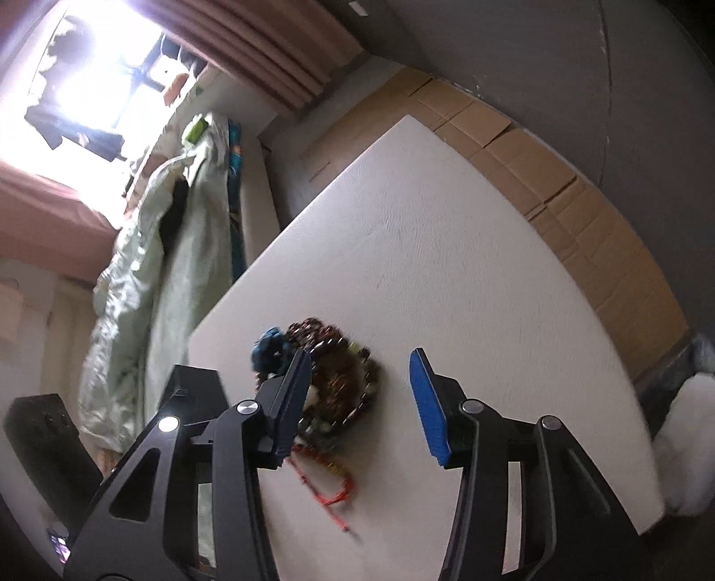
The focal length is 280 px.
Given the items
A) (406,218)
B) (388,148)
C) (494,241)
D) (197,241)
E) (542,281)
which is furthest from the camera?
(197,241)

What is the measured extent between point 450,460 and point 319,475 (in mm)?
160

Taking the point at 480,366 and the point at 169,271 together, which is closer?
the point at 480,366

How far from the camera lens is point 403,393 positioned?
0.162 meters

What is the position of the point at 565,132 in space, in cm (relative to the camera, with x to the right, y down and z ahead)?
(46.8, -34.7, 41.3)

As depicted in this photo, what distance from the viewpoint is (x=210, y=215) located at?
65.0 centimetres

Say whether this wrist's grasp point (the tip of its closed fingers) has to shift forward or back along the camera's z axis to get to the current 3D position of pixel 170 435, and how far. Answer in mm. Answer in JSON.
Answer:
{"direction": "back", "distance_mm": 72}

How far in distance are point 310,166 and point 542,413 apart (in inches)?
48.14

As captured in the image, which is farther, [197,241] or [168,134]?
[168,134]

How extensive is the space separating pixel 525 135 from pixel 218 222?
2.891ft

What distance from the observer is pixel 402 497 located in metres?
0.137

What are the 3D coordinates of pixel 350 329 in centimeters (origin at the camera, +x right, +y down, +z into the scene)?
(-0.6, 3.2, 20.1)

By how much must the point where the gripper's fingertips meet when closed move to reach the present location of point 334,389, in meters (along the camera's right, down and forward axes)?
(-0.017, 0.033, 0.046)

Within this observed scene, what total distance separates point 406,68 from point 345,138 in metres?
0.482

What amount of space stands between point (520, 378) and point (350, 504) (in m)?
0.149

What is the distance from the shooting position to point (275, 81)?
1091 millimetres

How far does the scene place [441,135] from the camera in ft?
2.454

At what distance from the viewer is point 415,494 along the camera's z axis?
13.4 centimetres

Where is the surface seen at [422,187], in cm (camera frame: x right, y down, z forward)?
(4.8, -7.3, 19.1)

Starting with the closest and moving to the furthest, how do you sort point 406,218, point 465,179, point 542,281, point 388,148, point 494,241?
point 542,281, point 494,241, point 465,179, point 406,218, point 388,148

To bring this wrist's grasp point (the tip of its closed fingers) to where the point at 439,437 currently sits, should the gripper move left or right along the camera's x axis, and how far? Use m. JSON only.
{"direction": "right", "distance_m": 0.024}

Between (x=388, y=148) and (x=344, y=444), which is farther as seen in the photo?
(x=388, y=148)

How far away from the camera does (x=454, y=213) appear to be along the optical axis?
0.560ft

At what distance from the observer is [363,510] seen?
0.486ft

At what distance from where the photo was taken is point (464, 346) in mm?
147

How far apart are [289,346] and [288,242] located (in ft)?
0.408

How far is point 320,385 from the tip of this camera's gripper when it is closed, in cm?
6.4
